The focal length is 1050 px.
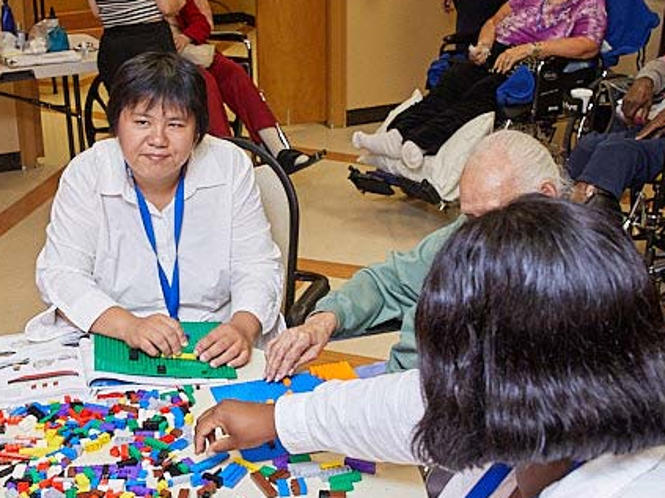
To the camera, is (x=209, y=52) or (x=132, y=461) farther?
(x=209, y=52)

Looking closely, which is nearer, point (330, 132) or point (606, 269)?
point (606, 269)

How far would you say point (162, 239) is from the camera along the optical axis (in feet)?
7.58

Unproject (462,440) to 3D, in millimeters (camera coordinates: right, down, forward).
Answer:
(123, 186, 1039)

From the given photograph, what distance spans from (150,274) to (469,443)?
4.62 feet

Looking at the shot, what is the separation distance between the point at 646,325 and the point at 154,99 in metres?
1.39

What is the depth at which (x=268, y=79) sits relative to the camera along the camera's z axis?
6423 mm

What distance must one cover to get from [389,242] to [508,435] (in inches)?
144

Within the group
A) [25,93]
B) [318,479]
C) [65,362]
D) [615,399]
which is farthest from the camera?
[25,93]

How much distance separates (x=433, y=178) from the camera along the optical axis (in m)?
4.69

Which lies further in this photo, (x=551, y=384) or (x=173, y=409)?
(x=173, y=409)

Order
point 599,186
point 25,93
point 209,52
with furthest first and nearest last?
point 25,93
point 209,52
point 599,186

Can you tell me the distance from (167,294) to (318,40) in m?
4.34

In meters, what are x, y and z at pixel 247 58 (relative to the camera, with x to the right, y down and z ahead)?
(-0.65, -1.44, 7.90)

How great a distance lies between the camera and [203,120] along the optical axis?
7.47ft

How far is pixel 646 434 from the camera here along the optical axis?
101cm

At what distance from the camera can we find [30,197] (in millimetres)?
5319

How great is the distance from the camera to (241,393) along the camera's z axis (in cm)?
187

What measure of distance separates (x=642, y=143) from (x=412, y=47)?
2.82m

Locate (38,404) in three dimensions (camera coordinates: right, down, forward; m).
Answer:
(-0.52, 0.28, 1.81)

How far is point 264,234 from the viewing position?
2.35 m

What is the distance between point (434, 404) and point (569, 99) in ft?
12.8

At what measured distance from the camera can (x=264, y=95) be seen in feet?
21.3
